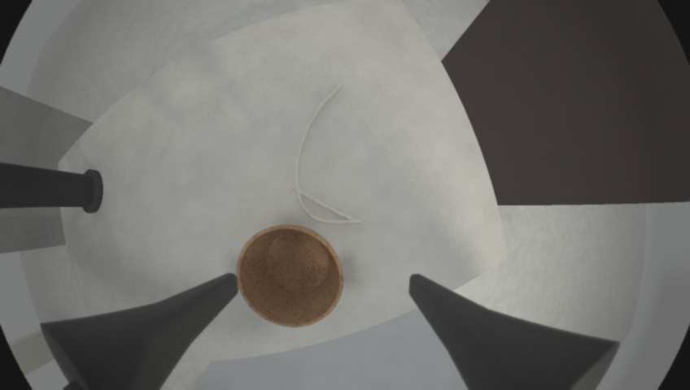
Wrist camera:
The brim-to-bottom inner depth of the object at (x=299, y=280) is 2.9 inches.
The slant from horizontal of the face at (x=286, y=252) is 0 degrees.
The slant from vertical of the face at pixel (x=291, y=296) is 11 degrees.
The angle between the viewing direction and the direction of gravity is 5 degrees.
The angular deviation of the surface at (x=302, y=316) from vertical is 5 degrees.
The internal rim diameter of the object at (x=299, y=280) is 4.2 inches.
